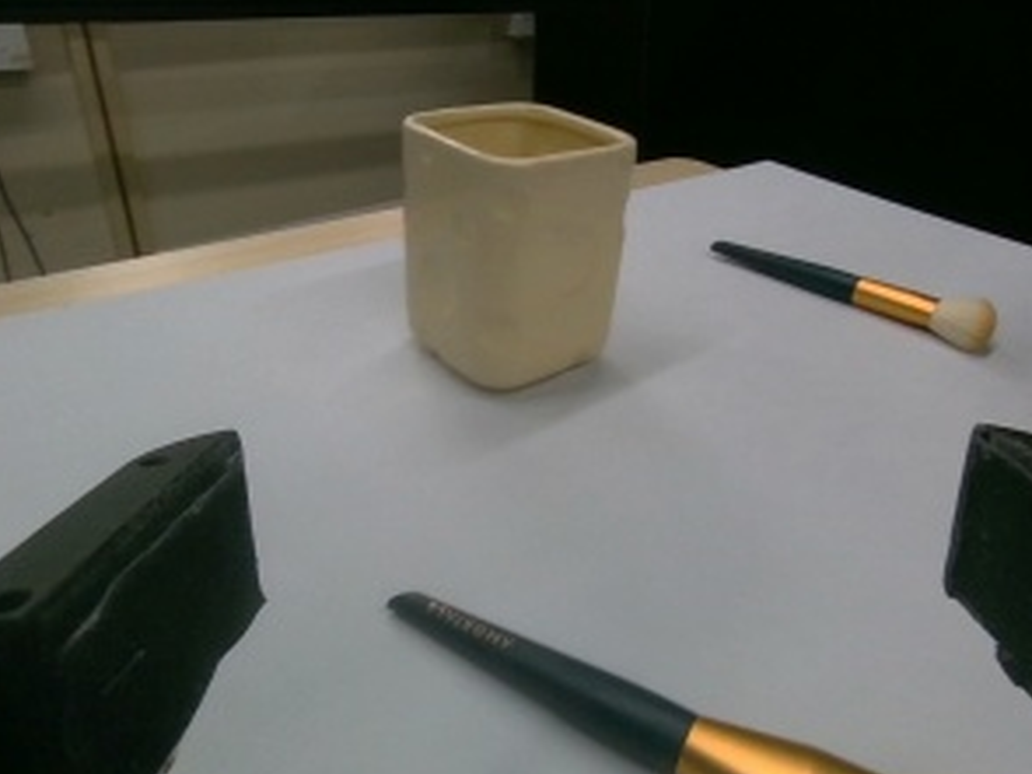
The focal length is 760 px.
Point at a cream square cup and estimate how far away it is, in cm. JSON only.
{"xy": [516, 243], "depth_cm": 30.2}
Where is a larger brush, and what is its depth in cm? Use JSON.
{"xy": [659, 723], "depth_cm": 19.7}
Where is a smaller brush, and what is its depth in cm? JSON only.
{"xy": [869, 295], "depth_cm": 44.7}
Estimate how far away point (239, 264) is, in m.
0.496
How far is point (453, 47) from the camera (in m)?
1.655
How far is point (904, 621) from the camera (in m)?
0.252
